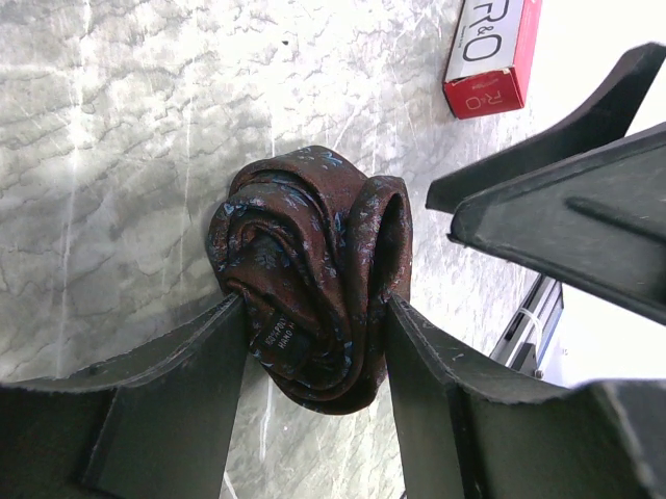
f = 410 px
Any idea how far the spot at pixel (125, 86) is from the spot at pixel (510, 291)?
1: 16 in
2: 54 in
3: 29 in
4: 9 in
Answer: 1
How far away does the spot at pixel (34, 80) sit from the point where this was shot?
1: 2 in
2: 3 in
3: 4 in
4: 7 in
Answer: 3
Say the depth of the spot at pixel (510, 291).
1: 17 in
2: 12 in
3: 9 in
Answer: 1
